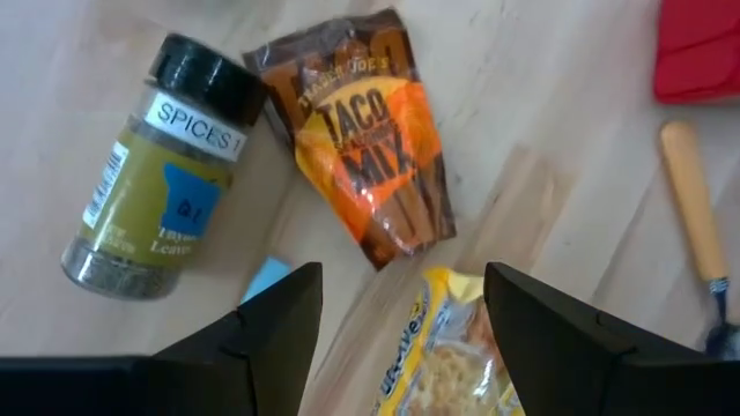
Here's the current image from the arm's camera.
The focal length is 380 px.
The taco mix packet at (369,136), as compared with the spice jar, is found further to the right in the image.
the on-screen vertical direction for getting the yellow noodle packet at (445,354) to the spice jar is up
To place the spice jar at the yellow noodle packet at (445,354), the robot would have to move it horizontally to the right in the image.
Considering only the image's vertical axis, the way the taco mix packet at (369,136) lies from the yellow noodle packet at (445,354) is up.
